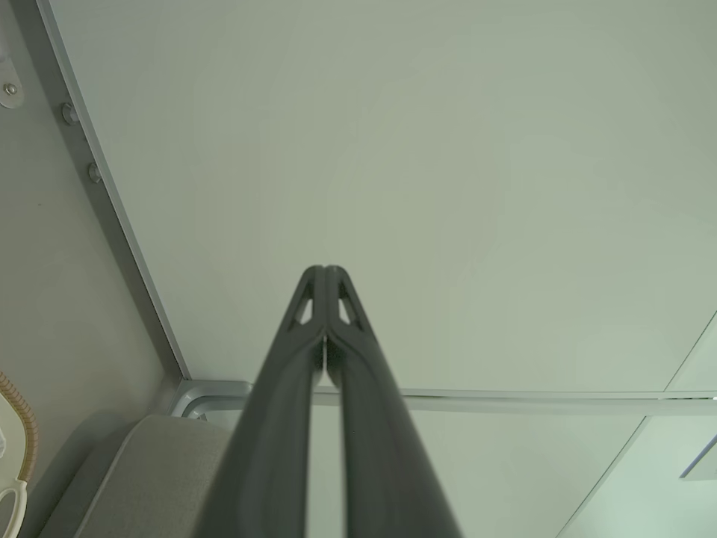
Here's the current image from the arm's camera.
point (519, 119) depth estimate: 20.7 inches
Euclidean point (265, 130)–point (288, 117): 1.6 inches
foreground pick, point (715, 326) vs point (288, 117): point (288, 117)
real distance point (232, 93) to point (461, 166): 14.2 inches
